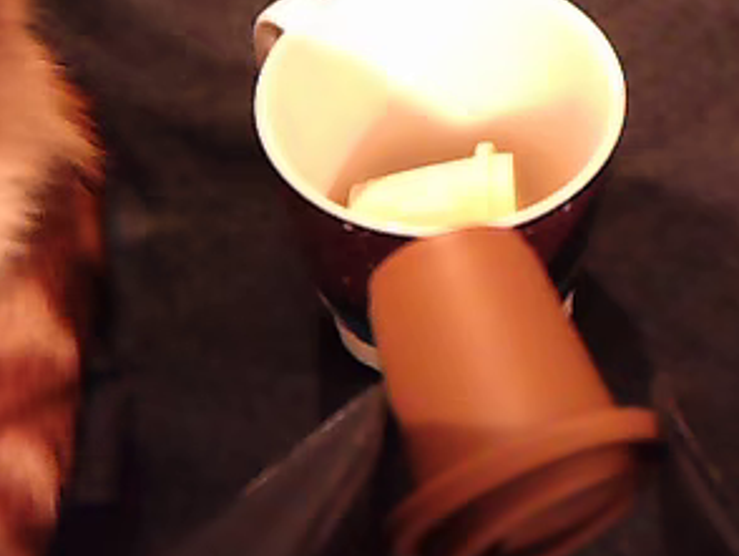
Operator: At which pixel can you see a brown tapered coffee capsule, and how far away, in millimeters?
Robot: (498,396), 119 millimetres
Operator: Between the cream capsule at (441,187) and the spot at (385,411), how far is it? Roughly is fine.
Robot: 151 millimetres
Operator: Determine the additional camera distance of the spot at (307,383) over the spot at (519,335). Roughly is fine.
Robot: 173 millimetres
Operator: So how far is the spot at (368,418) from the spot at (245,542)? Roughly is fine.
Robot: 27 millimetres
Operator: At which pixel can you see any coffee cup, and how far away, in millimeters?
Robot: (322,91), 268 millimetres
